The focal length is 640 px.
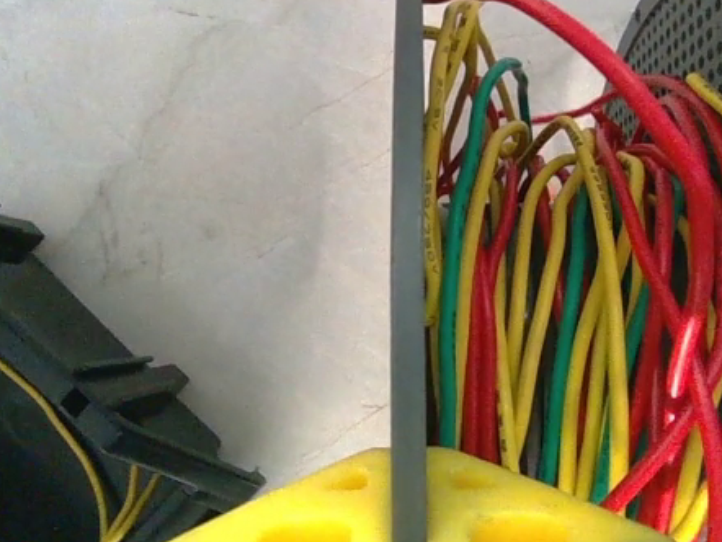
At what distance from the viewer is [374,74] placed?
27.4 cm

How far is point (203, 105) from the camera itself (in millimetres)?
284

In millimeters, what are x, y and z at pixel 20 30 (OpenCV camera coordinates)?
(-156, -111, 298)

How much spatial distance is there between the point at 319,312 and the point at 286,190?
0.05 m

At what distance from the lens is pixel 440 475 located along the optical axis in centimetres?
8.1

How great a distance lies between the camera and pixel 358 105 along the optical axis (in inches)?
10.80

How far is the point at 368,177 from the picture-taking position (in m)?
0.27

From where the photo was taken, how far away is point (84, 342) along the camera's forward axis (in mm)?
249

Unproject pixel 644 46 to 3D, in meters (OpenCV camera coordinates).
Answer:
(0.084, -0.067, 0.183)

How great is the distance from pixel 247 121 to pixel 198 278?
71mm

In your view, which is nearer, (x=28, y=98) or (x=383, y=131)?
(x=383, y=131)

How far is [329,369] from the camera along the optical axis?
0.878 feet

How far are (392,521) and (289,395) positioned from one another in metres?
0.21

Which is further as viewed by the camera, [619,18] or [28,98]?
[28,98]

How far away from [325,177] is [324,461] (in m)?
0.12

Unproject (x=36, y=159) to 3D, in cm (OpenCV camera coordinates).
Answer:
(-14.4, -5.0, 29.2)

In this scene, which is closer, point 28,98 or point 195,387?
point 195,387

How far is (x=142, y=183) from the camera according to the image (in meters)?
0.28

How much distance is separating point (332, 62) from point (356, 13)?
25 millimetres

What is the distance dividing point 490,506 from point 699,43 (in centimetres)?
13.2

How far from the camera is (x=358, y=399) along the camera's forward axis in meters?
0.27
